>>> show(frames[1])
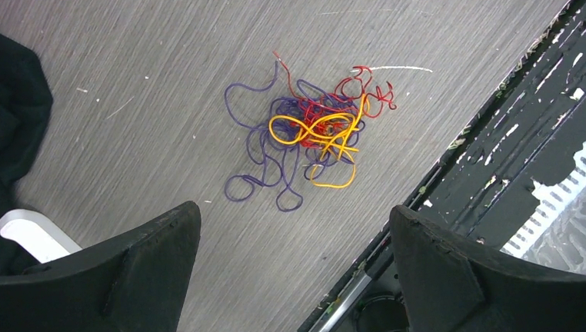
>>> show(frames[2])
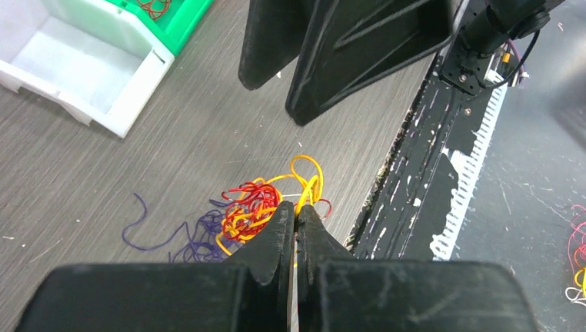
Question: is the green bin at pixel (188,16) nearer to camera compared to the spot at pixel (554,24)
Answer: Yes.

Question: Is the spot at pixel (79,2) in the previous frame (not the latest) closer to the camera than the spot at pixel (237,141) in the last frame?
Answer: Yes.

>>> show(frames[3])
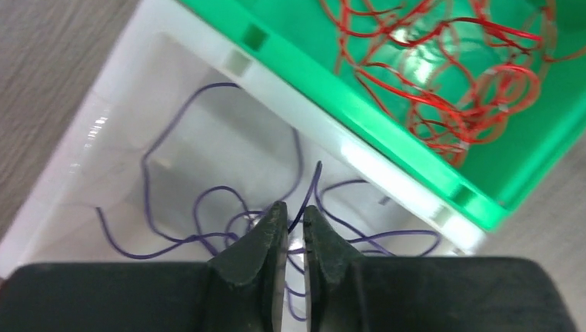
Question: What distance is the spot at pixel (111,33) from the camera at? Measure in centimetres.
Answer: 17.8 cm.

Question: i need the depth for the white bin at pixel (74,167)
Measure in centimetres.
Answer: 11.8 cm.

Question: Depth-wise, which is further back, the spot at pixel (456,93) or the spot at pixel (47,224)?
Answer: The spot at pixel (456,93).

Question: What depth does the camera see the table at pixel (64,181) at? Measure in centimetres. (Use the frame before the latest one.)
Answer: 38.3 cm.

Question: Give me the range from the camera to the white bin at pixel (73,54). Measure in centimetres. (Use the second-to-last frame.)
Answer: 42.1 cm.

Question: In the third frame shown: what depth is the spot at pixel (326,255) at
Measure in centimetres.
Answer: 8.5 cm.

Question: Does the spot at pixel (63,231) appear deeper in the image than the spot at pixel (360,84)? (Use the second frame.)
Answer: Yes.

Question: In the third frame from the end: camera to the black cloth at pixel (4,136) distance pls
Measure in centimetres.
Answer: 31.1 cm.

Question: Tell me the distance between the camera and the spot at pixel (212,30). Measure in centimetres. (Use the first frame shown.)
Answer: 31.9 cm.

